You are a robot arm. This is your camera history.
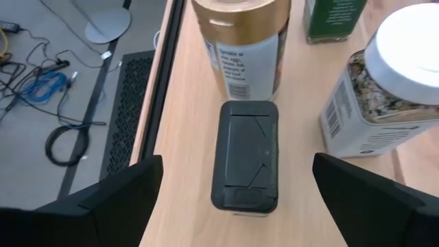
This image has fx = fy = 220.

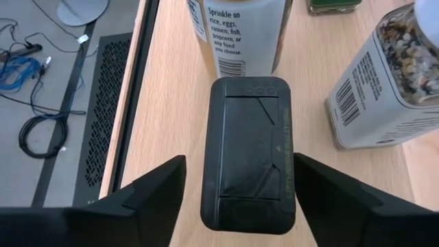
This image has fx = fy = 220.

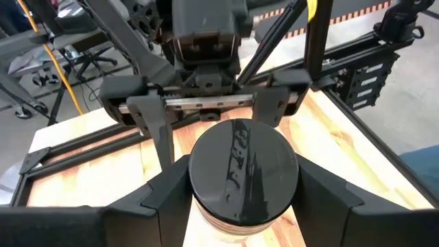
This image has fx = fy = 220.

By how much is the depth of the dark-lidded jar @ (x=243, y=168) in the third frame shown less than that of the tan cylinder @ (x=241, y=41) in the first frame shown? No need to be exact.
39 millimeters.
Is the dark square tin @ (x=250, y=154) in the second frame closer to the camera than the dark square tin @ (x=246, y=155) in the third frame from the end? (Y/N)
Y.
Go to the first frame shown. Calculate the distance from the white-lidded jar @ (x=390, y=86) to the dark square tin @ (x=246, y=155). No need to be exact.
69 millimeters.
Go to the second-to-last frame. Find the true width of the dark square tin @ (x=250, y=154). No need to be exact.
30 millimeters.
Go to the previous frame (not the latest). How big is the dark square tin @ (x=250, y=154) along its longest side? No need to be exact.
55 millimeters.
